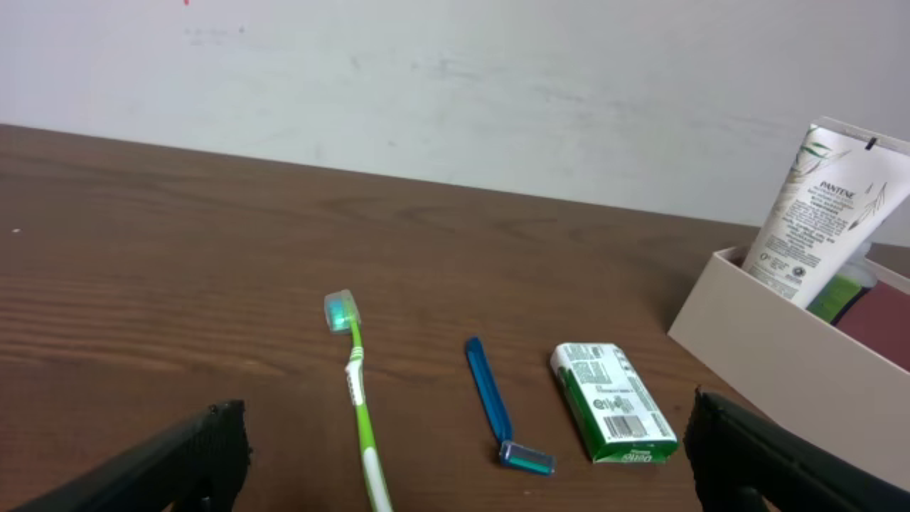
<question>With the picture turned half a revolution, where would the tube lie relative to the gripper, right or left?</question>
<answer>Left.</answer>
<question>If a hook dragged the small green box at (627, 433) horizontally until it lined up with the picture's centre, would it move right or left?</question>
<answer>Left.</answer>
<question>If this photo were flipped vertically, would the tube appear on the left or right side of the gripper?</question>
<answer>Right.</answer>
